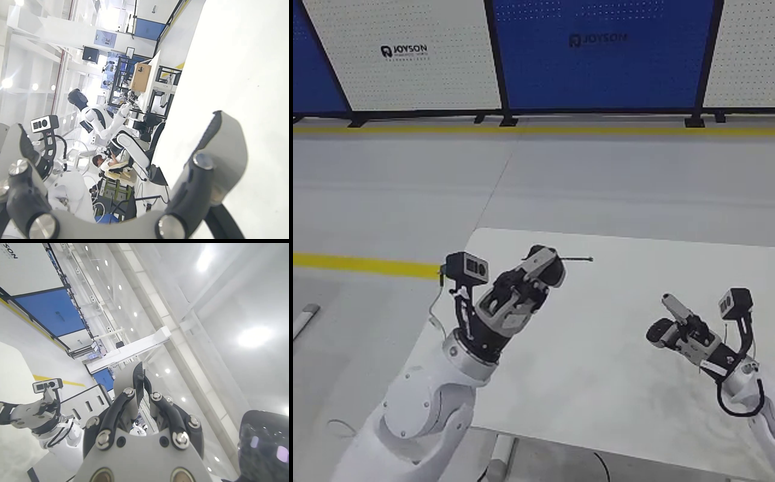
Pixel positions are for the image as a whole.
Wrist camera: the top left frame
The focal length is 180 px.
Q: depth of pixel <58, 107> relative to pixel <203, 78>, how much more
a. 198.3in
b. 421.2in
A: a
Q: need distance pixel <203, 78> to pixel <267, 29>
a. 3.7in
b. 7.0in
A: b
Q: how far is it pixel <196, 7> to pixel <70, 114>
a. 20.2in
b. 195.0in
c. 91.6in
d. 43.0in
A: b
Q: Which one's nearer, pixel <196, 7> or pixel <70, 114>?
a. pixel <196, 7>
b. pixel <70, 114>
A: a
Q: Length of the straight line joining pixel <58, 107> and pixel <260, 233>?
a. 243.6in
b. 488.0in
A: a
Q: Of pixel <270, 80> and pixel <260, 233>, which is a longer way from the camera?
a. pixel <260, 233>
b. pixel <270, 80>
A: b
